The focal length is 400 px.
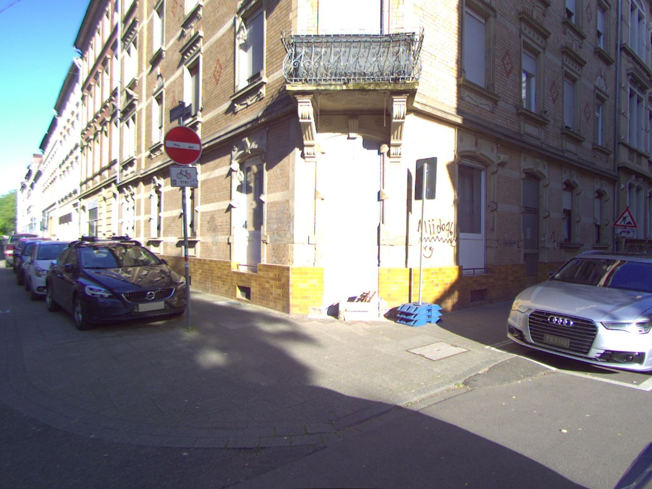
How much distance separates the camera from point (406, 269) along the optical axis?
779cm

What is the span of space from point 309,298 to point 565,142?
9.75 m

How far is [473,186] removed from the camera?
10190 millimetres

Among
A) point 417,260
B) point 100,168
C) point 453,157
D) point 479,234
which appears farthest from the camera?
point 100,168

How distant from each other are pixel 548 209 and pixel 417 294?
20.5 feet

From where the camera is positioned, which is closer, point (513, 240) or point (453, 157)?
point (453, 157)

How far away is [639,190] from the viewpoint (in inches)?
667

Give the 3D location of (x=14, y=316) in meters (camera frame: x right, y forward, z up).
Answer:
(-6.35, 8.46, -1.42)

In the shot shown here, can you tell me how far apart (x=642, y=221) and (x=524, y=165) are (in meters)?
11.0

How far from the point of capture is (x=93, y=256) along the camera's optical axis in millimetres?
8574

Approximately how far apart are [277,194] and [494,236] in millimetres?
5331

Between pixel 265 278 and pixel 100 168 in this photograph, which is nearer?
pixel 265 278

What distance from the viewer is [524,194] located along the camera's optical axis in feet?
35.2

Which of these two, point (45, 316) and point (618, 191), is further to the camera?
point (618, 191)

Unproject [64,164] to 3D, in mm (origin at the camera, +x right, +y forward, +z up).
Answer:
(-24014, 37885, 7057)

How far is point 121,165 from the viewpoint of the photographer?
19.5m

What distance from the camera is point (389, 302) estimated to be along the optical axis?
25.6 feet

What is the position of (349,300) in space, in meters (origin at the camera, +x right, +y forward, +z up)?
(0.46, 7.93, -1.05)

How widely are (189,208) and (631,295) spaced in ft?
38.6

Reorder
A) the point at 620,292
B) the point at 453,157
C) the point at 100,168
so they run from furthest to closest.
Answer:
the point at 100,168, the point at 453,157, the point at 620,292

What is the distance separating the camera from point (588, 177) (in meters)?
13.5

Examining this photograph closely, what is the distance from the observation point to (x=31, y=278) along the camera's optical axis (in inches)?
415

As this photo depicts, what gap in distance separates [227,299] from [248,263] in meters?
1.01
